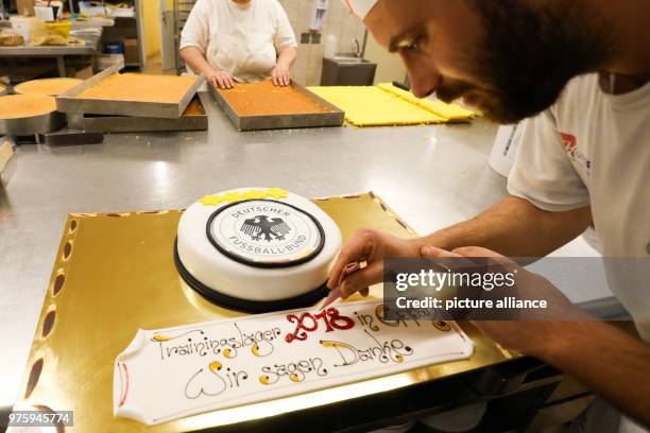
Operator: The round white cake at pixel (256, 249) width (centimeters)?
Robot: 25 cm.
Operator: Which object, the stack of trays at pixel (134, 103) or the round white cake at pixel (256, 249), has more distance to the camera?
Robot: The stack of trays.
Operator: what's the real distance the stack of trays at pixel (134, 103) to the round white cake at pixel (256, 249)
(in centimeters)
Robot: 90 cm.
